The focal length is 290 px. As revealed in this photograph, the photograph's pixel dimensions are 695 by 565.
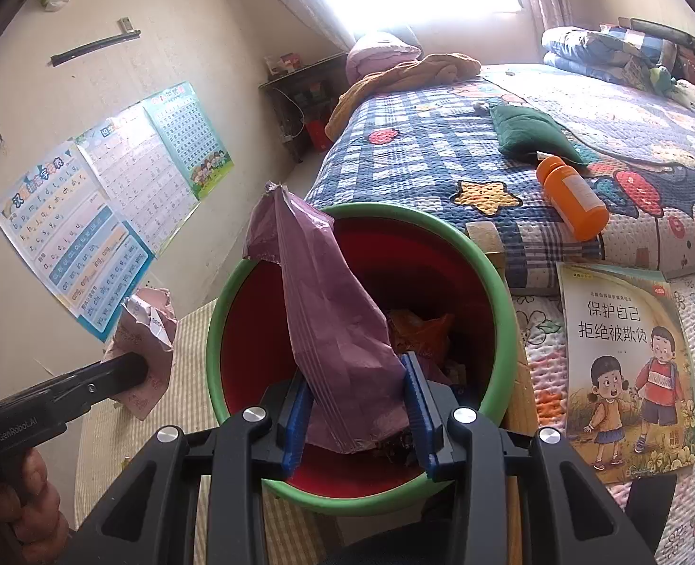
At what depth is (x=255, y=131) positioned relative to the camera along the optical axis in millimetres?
1718

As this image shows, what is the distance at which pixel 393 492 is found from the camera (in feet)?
0.423

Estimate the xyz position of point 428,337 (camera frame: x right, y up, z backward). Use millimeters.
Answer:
(95, -64, -328)

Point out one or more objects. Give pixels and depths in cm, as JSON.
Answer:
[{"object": "orange plastic bottle", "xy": [571, 197], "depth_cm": 26.2}, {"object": "long mauve foil packet", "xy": [337, 325], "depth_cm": 10.1}]

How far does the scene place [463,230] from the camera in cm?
31.6

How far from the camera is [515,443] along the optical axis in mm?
66

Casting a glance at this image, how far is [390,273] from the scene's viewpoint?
0.316 m

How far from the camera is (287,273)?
99 mm

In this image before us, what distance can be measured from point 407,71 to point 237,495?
4.529 ft

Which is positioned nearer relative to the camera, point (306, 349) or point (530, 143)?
point (306, 349)

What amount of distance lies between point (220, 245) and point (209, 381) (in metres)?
1.245

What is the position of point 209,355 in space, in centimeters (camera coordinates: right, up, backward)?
(-12.3, -6.4, -23.3)

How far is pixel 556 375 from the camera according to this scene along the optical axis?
0.231 meters

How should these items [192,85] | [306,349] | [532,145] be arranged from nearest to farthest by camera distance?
[306,349]
[532,145]
[192,85]

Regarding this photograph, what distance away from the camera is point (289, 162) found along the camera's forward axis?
212.7cm

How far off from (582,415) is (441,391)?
0.770ft

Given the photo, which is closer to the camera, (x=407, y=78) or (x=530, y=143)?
(x=530, y=143)

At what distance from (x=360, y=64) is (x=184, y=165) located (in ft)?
4.105
